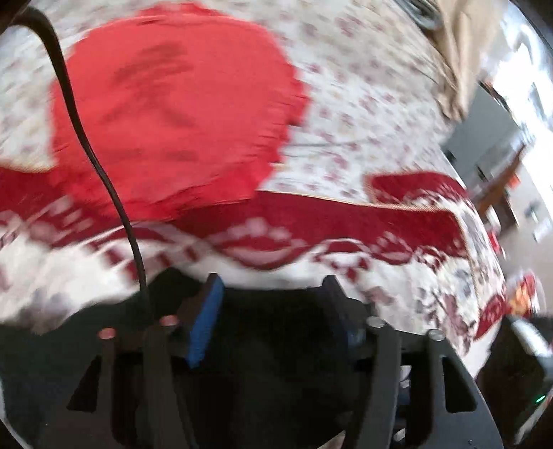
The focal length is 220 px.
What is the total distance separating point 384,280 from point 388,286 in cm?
1.2

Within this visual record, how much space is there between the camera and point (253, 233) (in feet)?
0.893

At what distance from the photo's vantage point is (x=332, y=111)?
0.426m

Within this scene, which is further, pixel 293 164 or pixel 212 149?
pixel 293 164

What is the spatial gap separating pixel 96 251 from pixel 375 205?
0.480 m

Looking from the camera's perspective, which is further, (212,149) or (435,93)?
(435,93)

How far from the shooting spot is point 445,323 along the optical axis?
1.007 feet

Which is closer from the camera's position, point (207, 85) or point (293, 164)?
point (207, 85)

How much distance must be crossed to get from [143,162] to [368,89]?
1.776 ft

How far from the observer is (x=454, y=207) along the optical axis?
0.480 meters

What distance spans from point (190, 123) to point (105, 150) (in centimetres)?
10.9

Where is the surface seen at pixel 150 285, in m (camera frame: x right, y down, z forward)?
(-0.108, 0.052, 0.163)

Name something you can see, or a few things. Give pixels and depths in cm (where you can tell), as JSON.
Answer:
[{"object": "bedspread", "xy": [363, 112], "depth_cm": 46.3}, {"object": "thin black cable", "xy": [94, 165]}, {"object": "dark red patterned band", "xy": [345, 222]}]

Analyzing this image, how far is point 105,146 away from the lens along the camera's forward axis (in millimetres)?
186

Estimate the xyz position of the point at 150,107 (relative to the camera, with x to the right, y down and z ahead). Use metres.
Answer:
(-0.143, -0.134, 0.195)

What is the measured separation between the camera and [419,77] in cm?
44.1

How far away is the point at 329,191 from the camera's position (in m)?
0.478

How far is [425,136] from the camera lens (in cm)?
58.6
